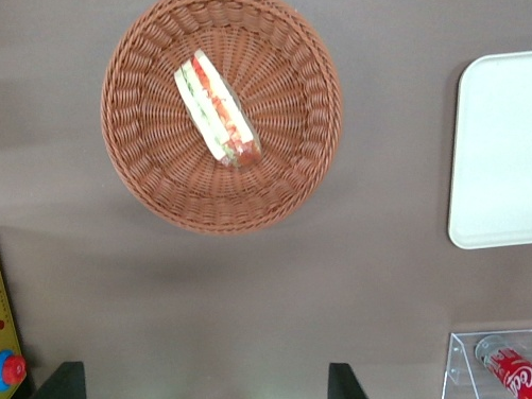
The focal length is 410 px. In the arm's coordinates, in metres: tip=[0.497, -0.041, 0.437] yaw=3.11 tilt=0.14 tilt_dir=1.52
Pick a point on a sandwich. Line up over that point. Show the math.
Sandwich: at (218, 108)
Going straight down, the gripper lands at: (230, 182)
Error right in the image: about -0.010 m
Error up in the image: about 0.099 m
Image right, in the arm's axes = (cos(yaw), sin(yaw)) = (cos(3.11), sin(3.11)) = (-1.000, 0.032)
Image up, in the arm's axes = (-sin(yaw), cos(yaw)) = (-0.032, -1.000)
Move = error right * image right + error up * image up = -0.010 * (-1.000, 0.032) + 0.099 * (-0.032, -1.000) = (0.007, -0.099) m
Target = tip + move = (0.497, -0.041) + (0.007, -0.099) = (0.504, -0.140) m
Distance to move = sqrt(0.007^2 + (-0.099)^2) = 0.099 m
Lined up before moving (within 0.02 m)? 0.099 >= 0.02, so no
